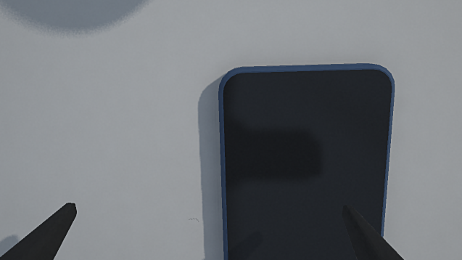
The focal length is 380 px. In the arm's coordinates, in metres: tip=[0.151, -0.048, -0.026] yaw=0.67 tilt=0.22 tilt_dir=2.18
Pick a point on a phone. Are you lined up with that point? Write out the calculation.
Phone: at (301, 181)
Going straight down, the gripper lands at: (212, 180)
Gap right in the image ≈ 0.039 m
Gap up in the image ≈ 0.002 m
Image right, in the arm's axes = (cos(yaw), sin(yaw)) = (cos(0.67), sin(0.67)) = (0.784, 0.621)
Image up, in the arm's axes = (-sin(yaw), cos(yaw)) = (-0.621, 0.784)
Move = gap right * image right + gap up * image up = 0.039 * (0.784, 0.621) + 0.002 * (-0.621, 0.784) = (0.029, 0.026) m
Goal = tip + move = (0.151, -0.048) + (0.029, 0.026) = (0.180, -0.022) m
Distance to move = sqrt(0.029^2 + 0.026^2) = 0.039 m
Lined up (within 0.02 m)? 0.039 >= 0.02, so no
